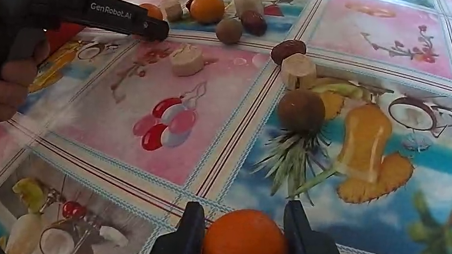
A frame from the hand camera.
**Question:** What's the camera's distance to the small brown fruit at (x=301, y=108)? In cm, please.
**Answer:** 15.4 cm

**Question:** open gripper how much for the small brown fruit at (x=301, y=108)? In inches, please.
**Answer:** 1.0 in

